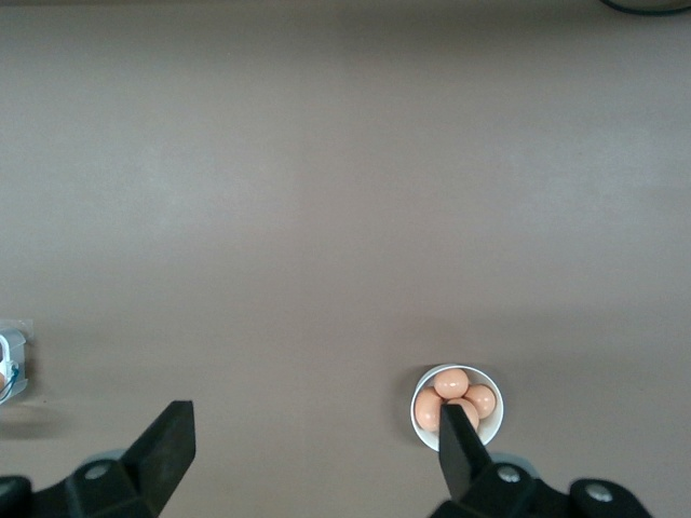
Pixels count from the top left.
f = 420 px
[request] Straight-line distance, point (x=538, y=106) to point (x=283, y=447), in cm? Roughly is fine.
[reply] ~57 cm.
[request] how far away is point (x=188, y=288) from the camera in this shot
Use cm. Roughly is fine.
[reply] ~56 cm.
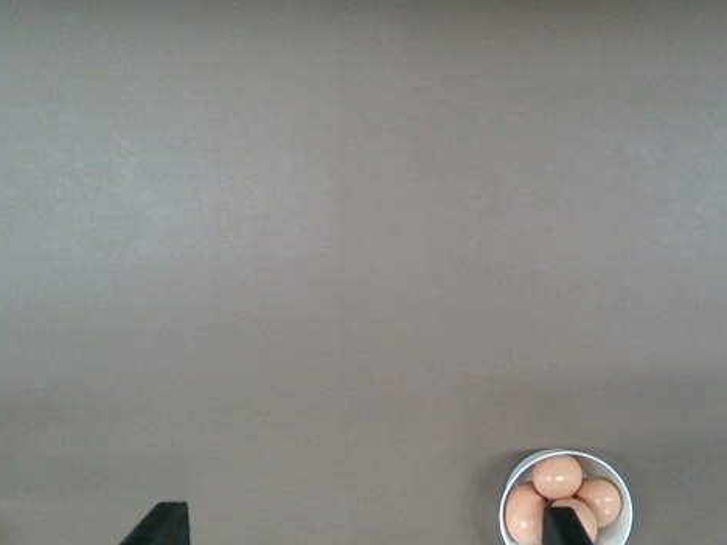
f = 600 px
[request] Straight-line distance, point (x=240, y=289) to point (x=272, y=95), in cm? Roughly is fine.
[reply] ~18 cm.
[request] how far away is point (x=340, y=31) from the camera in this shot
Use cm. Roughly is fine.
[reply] ~56 cm.
